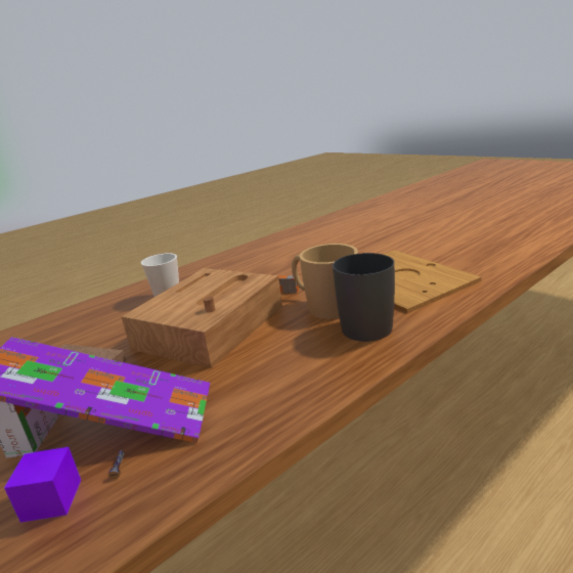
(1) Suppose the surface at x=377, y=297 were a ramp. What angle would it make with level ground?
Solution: roughly 88 deg
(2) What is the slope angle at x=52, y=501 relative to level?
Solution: roughly 90 deg
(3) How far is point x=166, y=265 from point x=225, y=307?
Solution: roughly 8.2 inches
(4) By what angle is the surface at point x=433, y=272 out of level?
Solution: roughly 1 deg
